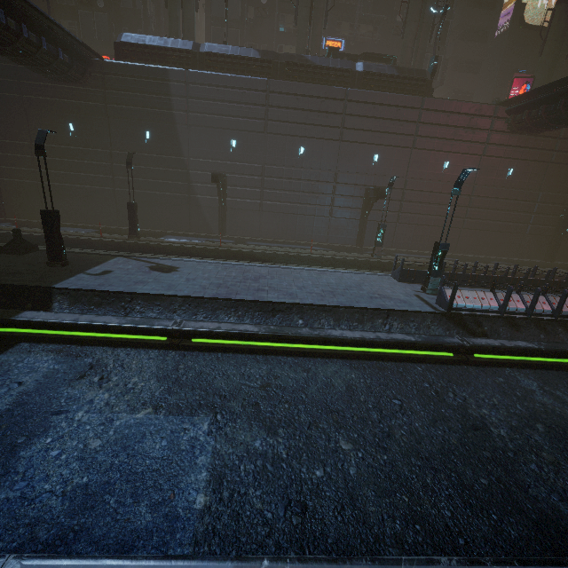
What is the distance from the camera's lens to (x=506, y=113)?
73.7ft

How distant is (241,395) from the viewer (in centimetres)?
755

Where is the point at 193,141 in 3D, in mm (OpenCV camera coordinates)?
(-7127, -11269, 22469)

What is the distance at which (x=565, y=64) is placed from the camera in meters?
30.6

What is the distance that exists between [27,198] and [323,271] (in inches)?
992

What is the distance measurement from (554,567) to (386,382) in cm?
490

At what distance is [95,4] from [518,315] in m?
42.3

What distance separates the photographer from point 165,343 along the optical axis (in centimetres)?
929

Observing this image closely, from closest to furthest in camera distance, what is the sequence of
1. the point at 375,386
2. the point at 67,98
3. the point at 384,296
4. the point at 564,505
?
the point at 564,505
the point at 375,386
the point at 384,296
the point at 67,98

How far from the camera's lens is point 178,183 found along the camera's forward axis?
76.1 ft

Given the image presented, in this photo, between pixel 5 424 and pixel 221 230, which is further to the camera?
pixel 221 230

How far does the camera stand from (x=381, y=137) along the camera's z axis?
74.5ft

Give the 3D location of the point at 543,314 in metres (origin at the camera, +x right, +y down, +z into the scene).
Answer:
(10.97, 1.29, 12.00)

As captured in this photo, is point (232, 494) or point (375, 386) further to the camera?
point (375, 386)

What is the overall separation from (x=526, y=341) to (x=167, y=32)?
42822mm

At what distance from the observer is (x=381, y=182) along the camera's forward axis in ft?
78.1

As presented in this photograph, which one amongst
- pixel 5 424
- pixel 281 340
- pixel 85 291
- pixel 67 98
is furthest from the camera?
pixel 67 98

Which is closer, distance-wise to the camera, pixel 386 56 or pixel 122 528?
pixel 122 528

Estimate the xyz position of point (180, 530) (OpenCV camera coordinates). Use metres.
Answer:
(-1.64, 3.92, 4.52)

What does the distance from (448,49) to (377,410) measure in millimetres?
43424

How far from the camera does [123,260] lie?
1472cm

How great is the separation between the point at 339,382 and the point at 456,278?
36.0ft

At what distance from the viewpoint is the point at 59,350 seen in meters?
8.74
